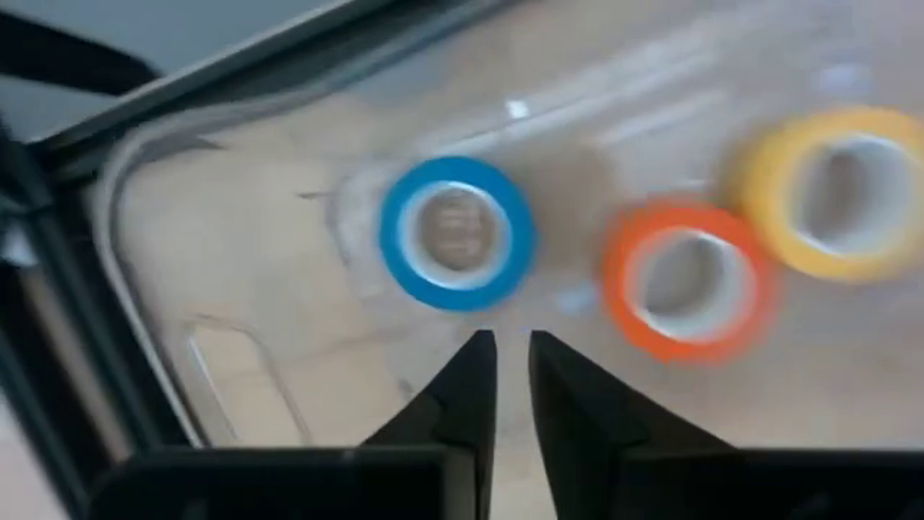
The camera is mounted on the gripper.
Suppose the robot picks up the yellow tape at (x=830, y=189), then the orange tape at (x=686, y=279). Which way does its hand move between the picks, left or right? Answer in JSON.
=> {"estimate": "left"}
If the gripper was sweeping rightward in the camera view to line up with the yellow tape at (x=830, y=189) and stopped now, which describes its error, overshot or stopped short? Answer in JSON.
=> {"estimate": "stopped short"}
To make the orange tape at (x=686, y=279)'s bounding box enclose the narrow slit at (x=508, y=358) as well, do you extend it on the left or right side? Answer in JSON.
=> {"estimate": "left"}
